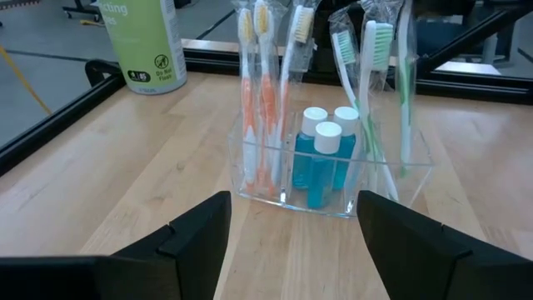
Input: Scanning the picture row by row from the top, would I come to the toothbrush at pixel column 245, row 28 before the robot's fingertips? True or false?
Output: true
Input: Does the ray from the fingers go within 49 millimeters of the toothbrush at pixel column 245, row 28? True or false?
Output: false
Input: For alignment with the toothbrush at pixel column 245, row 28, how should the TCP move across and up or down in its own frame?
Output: left: 0.033 meters, up: 0.079 meters
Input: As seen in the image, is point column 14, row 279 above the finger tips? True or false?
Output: false
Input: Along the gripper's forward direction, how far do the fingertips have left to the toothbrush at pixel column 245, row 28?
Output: about 0.181 meters
